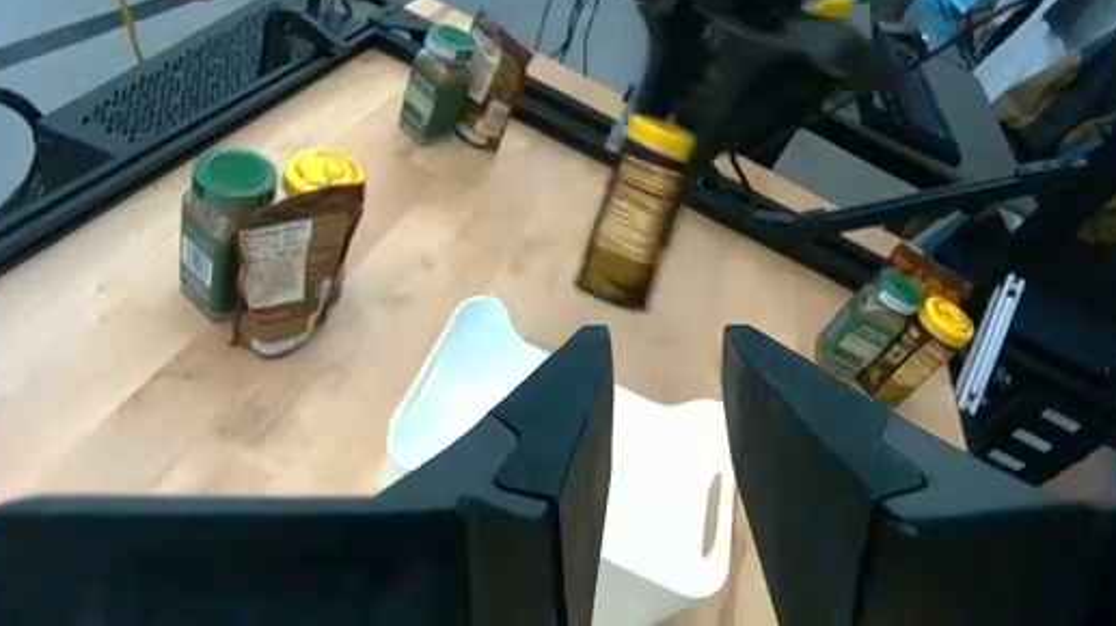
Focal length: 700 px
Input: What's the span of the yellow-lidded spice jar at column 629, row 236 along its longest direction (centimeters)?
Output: 11.2
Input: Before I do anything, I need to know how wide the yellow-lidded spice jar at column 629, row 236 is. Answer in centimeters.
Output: 4.1
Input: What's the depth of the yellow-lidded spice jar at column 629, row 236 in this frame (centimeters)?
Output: 41.0
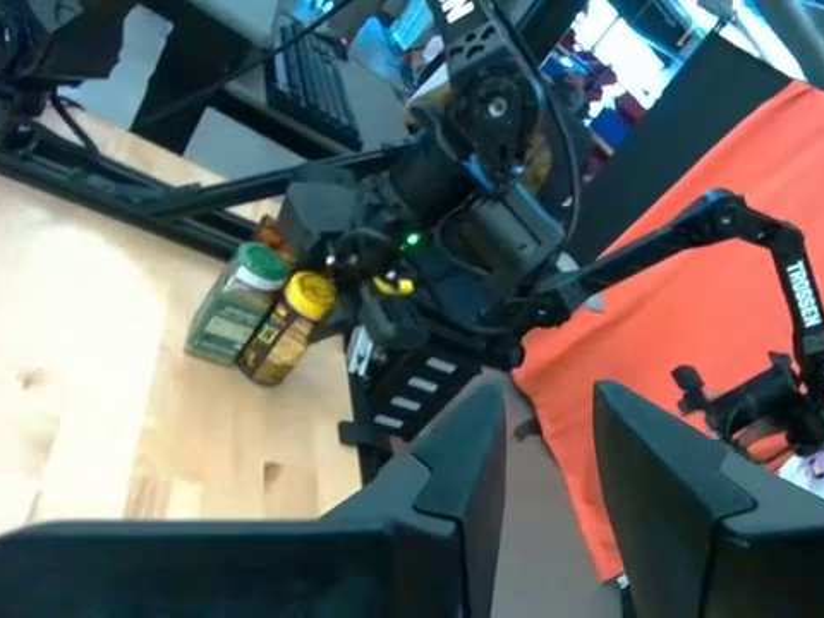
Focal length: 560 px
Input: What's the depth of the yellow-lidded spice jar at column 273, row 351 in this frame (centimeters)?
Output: 49.2
